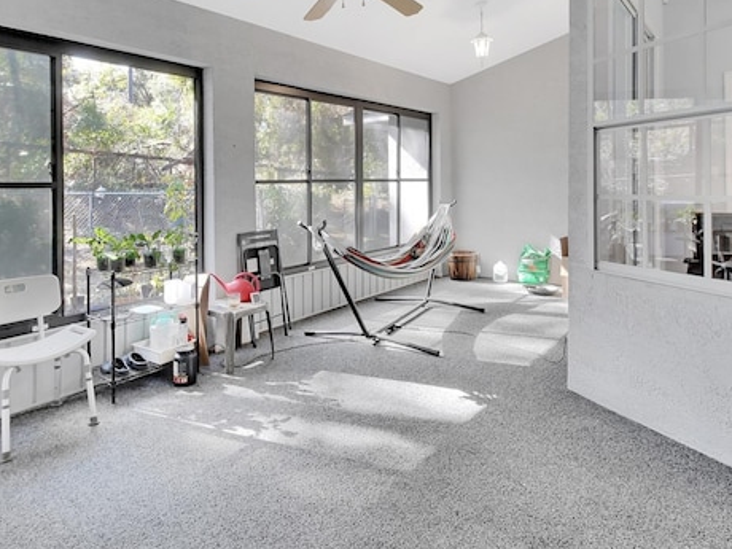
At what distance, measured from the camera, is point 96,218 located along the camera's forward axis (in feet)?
12.1

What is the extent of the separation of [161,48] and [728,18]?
3.25 metres

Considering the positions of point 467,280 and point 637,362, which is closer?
point 637,362

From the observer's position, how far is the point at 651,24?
11.7 feet

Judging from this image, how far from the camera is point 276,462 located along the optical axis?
270cm

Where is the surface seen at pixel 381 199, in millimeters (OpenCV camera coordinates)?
(176, -883, 6908)

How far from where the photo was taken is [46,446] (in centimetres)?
286

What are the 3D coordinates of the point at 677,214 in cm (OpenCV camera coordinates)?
(159, -31, 302)

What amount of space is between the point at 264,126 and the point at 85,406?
2753 millimetres

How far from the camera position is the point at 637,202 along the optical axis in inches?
129

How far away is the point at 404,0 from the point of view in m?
3.41

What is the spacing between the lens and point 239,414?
3262mm

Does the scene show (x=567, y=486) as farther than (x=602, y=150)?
No

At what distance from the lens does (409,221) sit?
7.53 metres

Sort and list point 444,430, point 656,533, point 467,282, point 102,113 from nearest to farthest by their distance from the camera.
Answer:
point 656,533 < point 444,430 < point 102,113 < point 467,282

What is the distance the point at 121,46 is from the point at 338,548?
127 inches

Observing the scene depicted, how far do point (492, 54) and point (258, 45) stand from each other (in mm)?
3369

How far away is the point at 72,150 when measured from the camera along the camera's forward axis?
11.5 feet

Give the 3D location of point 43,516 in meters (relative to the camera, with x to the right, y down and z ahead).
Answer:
(-1.25, 0.93, 2.25)

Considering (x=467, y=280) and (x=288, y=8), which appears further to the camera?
(x=467, y=280)

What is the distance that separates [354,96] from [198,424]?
3.99 m

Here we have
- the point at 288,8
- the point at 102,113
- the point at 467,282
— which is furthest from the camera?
the point at 467,282

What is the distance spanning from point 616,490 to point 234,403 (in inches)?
81.1
